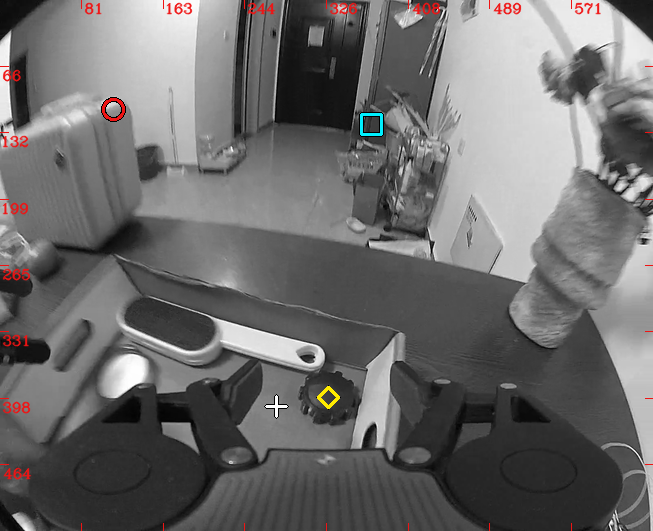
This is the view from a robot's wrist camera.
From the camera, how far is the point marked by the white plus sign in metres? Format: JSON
{"estimate_m": 0.260}
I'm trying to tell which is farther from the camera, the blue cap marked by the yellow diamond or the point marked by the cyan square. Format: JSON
{"estimate": "point marked by the cyan square"}
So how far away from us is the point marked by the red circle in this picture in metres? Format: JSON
{"estimate_m": 0.306}
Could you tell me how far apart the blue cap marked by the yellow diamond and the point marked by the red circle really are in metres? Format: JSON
{"estimate_m": 0.493}
